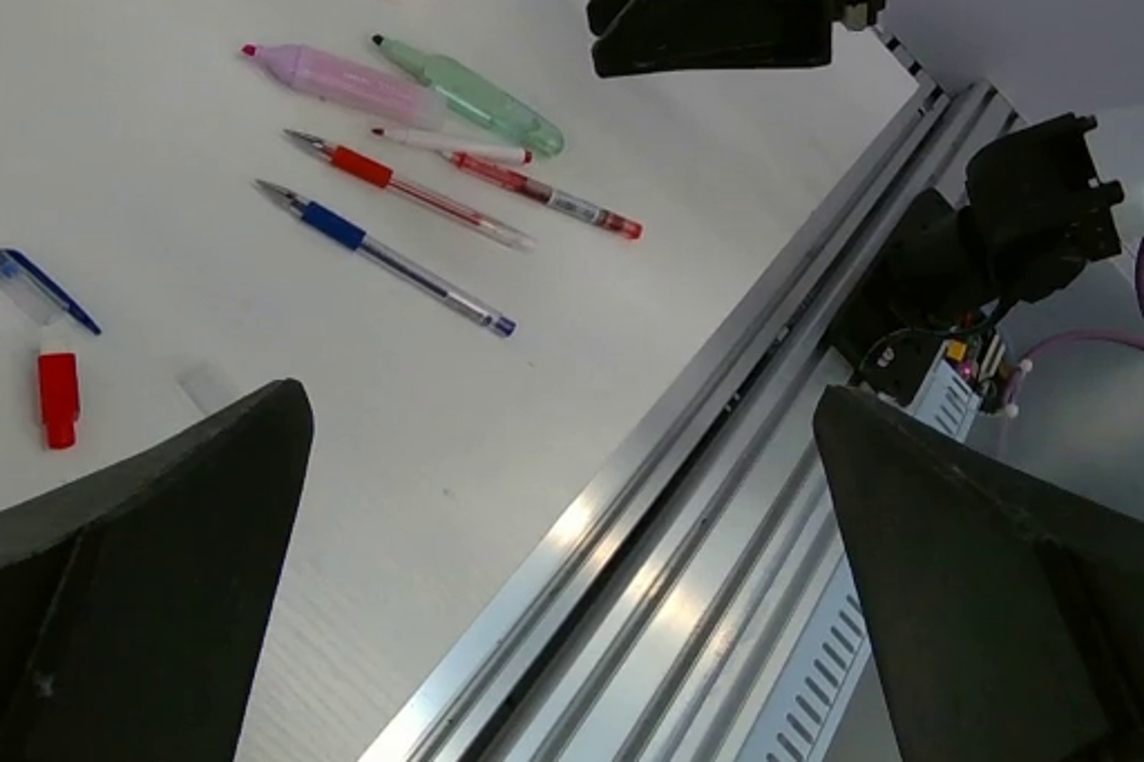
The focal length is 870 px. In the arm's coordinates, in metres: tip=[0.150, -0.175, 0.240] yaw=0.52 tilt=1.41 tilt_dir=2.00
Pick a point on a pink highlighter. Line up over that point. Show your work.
Pink highlighter: pixel (320, 74)
Where the gripper would land: (277, 607)
Error right in the picture ≈ -0.025 m (measured parallel to the ground, though from here the point appears right of the landing spot)
Error up in the picture ≈ 0.246 m
Picture right, in the arm's axes = (cos(yaw), sin(yaw)) = (cos(0.52), sin(0.52)) = (0.868, 0.497)
Picture up, in the arm's axes = (-sin(yaw), cos(yaw)) = (-0.497, 0.868)
Move = error right × picture right + error up × picture up = -0.025 × (0.868, 0.497) + 0.246 × (-0.497, 0.868) = (-0.144, 0.201) m
Goal = tip + move = (0.150, -0.175) + (-0.144, 0.201) = (0.006, 0.026) m
Length of the move = √((-0.144)² + 0.201²) = 0.247 m
Lined up before moving (within 0.02 m)? 0.247 ≥ 0.02, so no
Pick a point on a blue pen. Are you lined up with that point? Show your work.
Blue pen: pixel (336, 226)
Where the gripper would land: (277, 607)
Error right in the picture ≈ -0.004 m
Error up in the picture ≈ 0.167 m
Picture right, in the arm's axes = (cos(yaw), sin(yaw)) = (cos(0.52), sin(0.52)) = (0.868, 0.497)
Picture up, in the arm's axes = (-sin(yaw), cos(yaw)) = (-0.497, 0.868)
Move = error right × picture right + error up × picture up = -0.004 × (0.868, 0.497) + 0.167 × (-0.497, 0.868) = (-0.086, 0.143) m
Goal = tip + move = (0.150, -0.175) + (-0.086, 0.143) = (0.064, -0.032) m
Length of the move = √((-0.086)² + 0.143²) = 0.167 m
Lined up (within 0.02 m)? 0.167 ≥ 0.02, so no
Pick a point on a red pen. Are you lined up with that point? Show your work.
Red pen: pixel (579, 208)
Where the gripper would land: (277, 607)
Error right in the picture ≈ 0.123 m
Error up in the picture ≈ 0.219 m
Picture right, in the arm's axes = (cos(yaw), sin(yaw)) = (cos(0.52), sin(0.52)) = (0.868, 0.497)
Picture up, in the arm's axes = (-sin(yaw), cos(yaw)) = (-0.497, 0.868)
Move = error right × picture right + error up × picture up = 0.123 × (0.868, 0.497) + 0.219 × (-0.497, 0.868) = (-0.002, 0.251) m
Goal = tip + move = (0.150, -0.175) + (-0.002, 0.251) = (0.148, 0.076) m
Length of the move = √((-0.002)² + 0.251²) = 0.251 m
Lined up (within 0.02 m)? 0.251 ≥ 0.02, so no
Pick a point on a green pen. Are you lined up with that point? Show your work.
Green pen: pixel (470, 92)
Where the gripper would land: (277, 607)
Error right in the picture ≈ 0.053 m
Error up in the picture ≈ 0.269 m
Picture right, in the arm's axes = (cos(yaw), sin(yaw)) = (cos(0.52), sin(0.52)) = (0.868, 0.497)
Picture up, in the arm's axes = (-sin(yaw), cos(yaw)) = (-0.497, 0.868)
Move = error right × picture right + error up × picture up = 0.053 × (0.868, 0.497) + 0.269 × (-0.497, 0.868) = (-0.088, 0.260) m
Goal = tip + move = (0.150, -0.175) + (-0.088, 0.260) = (0.062, 0.085) m
Length of the move = √((-0.088)² + 0.260²) = 0.274 m
Lined up (within 0.02 m)? 0.274 ≥ 0.02, so no
